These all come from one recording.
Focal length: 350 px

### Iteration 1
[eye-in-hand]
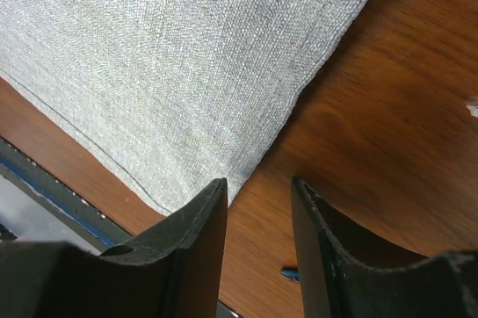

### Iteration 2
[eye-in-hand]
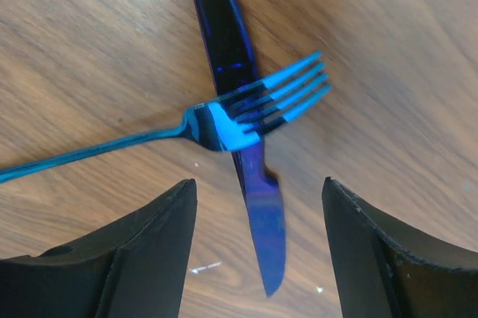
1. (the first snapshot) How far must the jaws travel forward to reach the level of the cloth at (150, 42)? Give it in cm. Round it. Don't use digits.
Four centimetres
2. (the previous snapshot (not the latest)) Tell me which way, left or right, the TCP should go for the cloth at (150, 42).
Left
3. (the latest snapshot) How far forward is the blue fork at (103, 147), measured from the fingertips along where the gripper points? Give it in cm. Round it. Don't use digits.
Two centimetres
